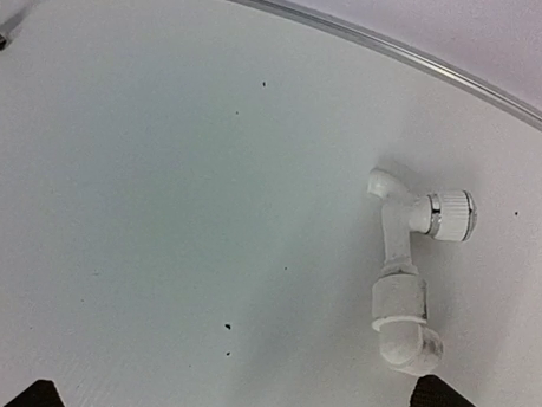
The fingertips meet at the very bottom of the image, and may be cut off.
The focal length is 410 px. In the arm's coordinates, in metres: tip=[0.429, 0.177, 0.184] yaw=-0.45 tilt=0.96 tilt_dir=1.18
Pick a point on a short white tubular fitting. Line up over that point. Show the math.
Short white tubular fitting: at (443, 215)
Spot straight below the gripper: (262, 403)
Offset right in the image: about 0.135 m
Offset up in the image: about 0.118 m
Image right, in the arm's axes = (cos(yaw), sin(yaw)) = (cos(-0.45), sin(-0.45)) = (0.900, -0.435)
Image up, in the arm's axes = (-sin(yaw), cos(yaw)) = (0.435, 0.900)
Move = offset right * image right + offset up * image up = 0.135 * (0.900, -0.435) + 0.118 * (0.435, 0.900) = (0.173, 0.047) m
Target = tip + move = (0.429, 0.177) + (0.173, 0.047) = (0.602, 0.224) m
Distance to move = sqrt(0.173^2 + 0.047^2) = 0.179 m
Lined up to begin with (within 0.02 m)? 0.179 >= 0.02, so no
